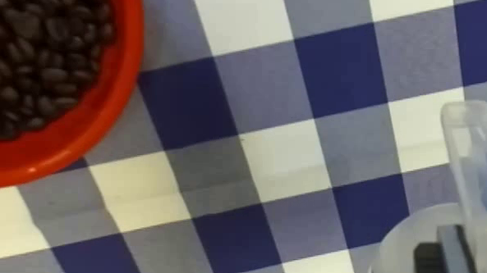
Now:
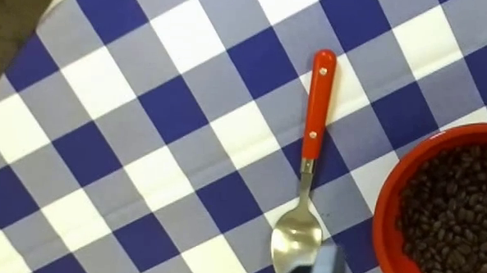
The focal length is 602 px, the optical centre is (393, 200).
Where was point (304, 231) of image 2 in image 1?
out of view
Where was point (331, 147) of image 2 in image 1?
out of view
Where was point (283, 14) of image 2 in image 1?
out of view
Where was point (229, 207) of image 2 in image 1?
out of view
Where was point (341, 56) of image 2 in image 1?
out of view
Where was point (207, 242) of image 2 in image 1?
out of view
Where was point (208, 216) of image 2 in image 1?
out of view
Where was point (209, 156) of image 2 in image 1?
out of view
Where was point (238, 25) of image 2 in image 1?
out of view
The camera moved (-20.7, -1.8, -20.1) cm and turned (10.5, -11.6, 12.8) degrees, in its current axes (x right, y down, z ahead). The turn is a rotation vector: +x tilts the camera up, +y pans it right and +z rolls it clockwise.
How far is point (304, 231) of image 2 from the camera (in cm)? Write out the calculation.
In image 1: out of view, so can't triangulate
Depth ≈ 51.0 cm
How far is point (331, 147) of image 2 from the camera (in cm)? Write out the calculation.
In image 1: out of view, so can't triangulate
Depth ≈ 50.0 cm
